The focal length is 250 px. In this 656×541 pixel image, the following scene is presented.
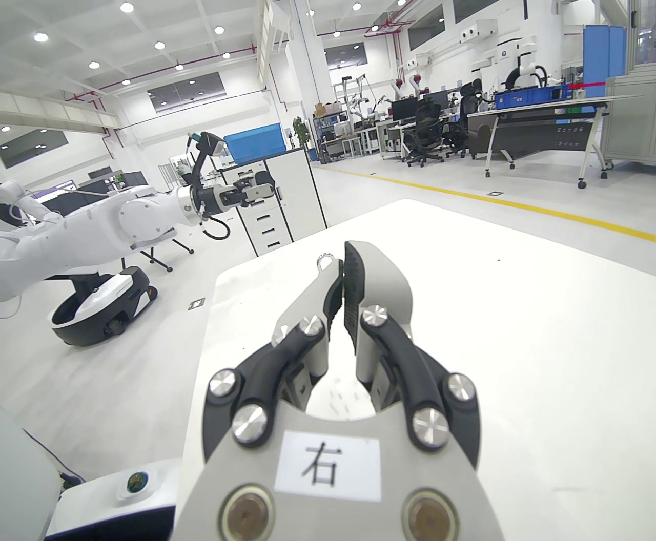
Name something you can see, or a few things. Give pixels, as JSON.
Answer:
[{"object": "key", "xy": [325, 261]}]

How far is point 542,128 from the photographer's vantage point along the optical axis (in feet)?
7.724

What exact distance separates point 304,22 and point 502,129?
12.881ft

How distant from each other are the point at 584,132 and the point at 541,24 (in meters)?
3.827

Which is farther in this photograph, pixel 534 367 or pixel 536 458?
pixel 534 367

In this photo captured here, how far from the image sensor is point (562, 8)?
3.627 meters

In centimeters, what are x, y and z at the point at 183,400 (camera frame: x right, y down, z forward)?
(-79.0, 77.1, 125.4)

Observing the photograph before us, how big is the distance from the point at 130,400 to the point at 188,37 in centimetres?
618.0

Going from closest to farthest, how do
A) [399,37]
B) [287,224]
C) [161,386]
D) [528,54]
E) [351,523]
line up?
[351,523]
[161,386]
[287,224]
[528,54]
[399,37]

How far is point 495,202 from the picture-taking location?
220.4 centimetres

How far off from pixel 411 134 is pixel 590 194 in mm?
2846

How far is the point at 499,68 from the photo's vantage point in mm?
3355

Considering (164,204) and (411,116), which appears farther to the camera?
(411,116)

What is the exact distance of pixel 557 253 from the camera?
35.9 centimetres

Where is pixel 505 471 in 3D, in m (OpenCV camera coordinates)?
(0.131, 0.163, 0.172)

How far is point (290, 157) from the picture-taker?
2.009m

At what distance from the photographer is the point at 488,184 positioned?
8.619 feet

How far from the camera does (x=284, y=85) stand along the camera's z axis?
235.08 inches
